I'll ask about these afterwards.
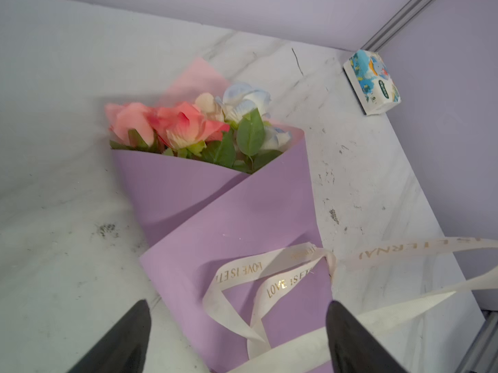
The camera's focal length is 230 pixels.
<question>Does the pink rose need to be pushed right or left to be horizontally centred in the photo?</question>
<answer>right</answer>
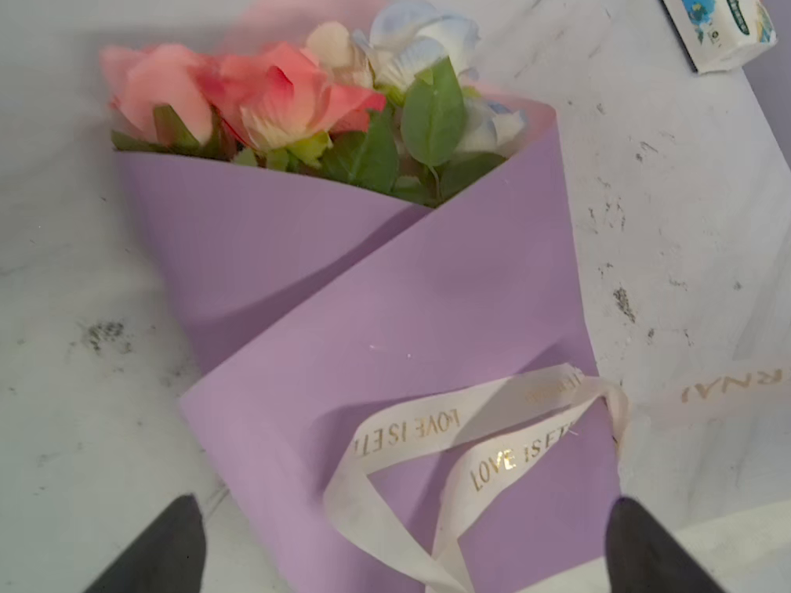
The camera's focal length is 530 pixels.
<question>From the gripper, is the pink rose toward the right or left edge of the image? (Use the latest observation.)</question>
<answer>left</answer>
